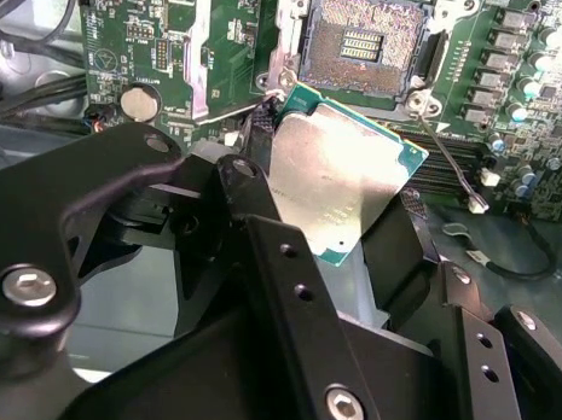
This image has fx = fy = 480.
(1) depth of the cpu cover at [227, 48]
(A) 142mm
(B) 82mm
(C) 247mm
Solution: (C) 247mm
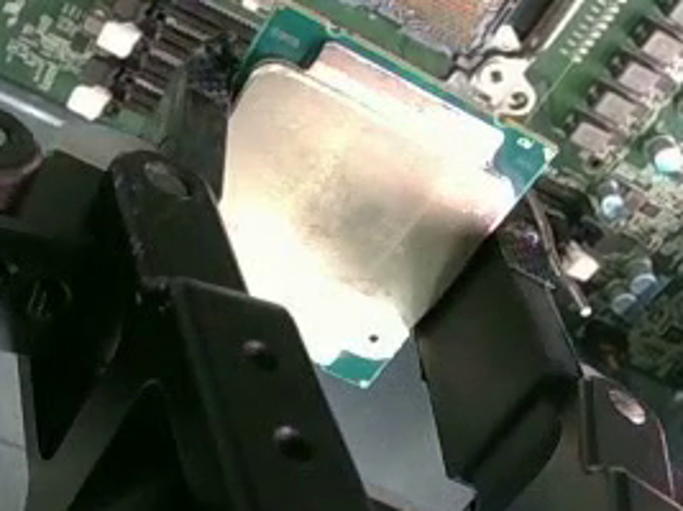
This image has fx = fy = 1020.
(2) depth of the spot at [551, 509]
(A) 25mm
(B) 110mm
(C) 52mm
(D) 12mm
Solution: (B) 110mm
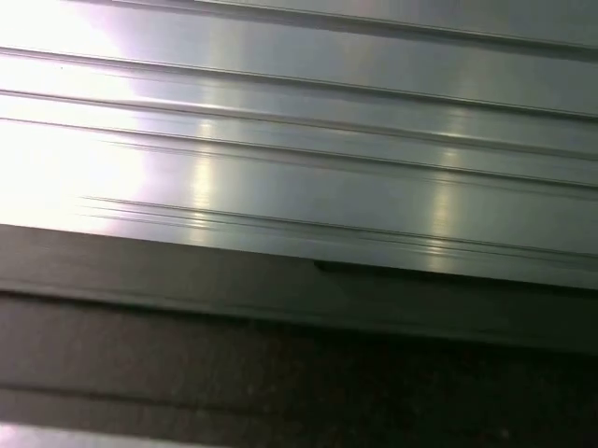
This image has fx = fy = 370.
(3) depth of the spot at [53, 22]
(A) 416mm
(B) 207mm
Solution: (B) 207mm
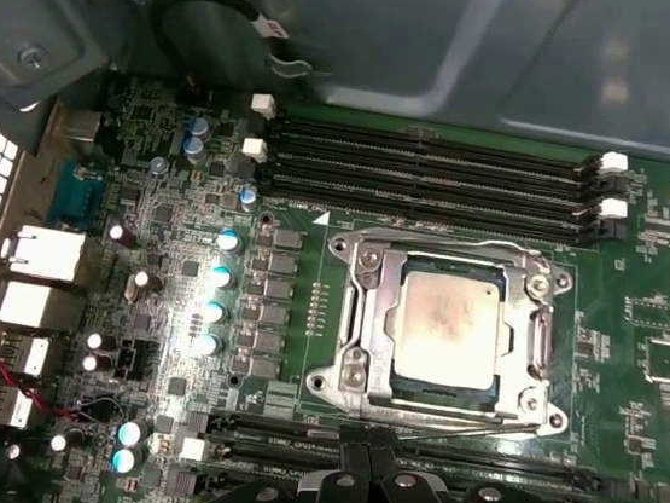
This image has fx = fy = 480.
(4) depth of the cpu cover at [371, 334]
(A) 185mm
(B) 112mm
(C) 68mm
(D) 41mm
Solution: (A) 185mm
